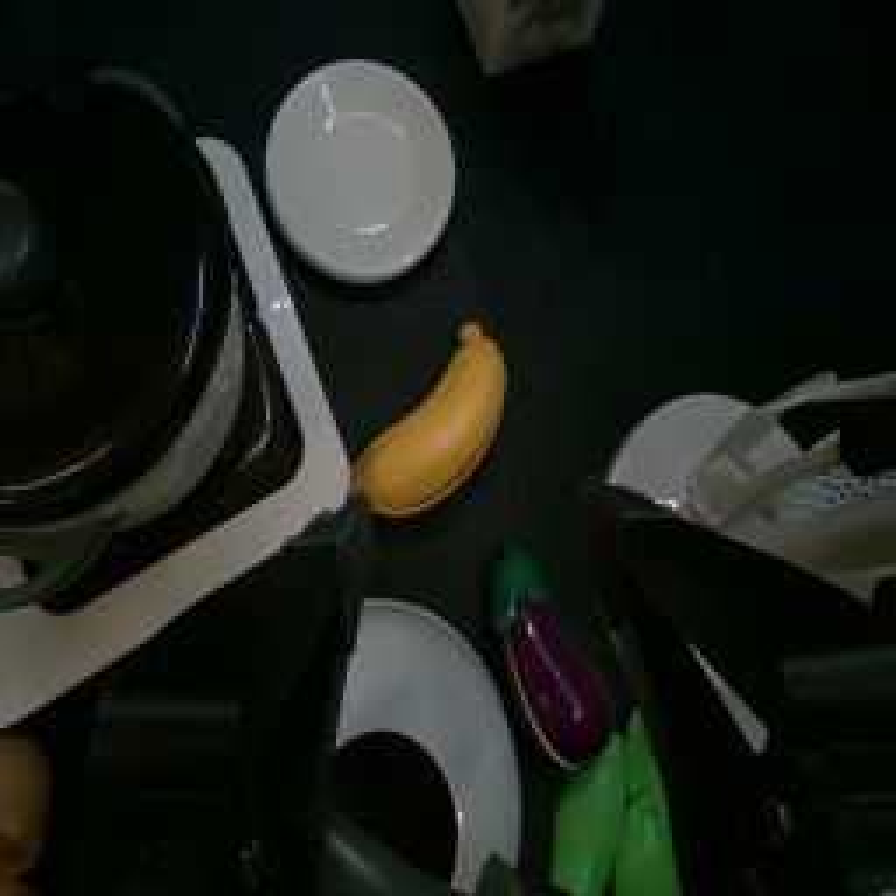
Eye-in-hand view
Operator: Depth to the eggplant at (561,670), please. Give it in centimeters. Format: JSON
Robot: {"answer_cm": 23.4}
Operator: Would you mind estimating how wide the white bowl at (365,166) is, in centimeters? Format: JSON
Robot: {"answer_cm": 10.1}
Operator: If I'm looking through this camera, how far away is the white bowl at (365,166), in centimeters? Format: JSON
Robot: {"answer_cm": 30.1}
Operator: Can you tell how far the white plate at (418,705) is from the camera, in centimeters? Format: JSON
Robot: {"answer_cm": 24.5}
